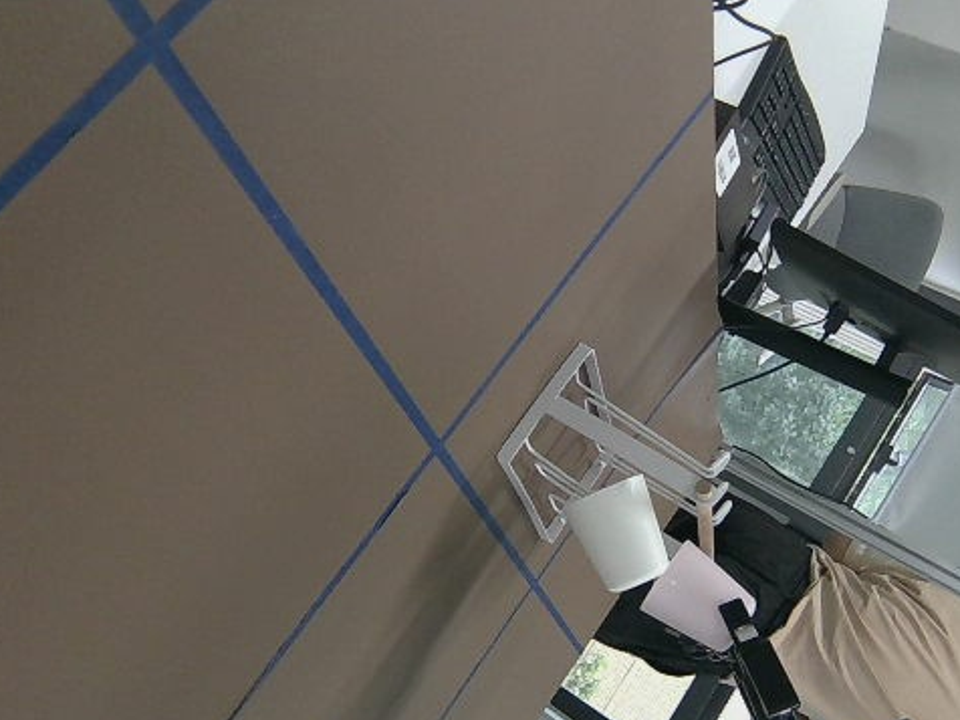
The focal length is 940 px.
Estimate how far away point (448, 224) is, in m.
0.579
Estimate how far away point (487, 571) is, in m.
0.921
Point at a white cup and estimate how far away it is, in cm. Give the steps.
Location: (614, 519)
Opposite edges: (601, 489), (639, 584)
Apparent span = sqrt((639 - 601)^2 + (584 - 489)^2) = 102 px
Physical span ≈ 8.5 cm
Depth = focal length * physical span / apparent span = 940 * 8.5 / 102 = 78.3 cm
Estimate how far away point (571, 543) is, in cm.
110.9
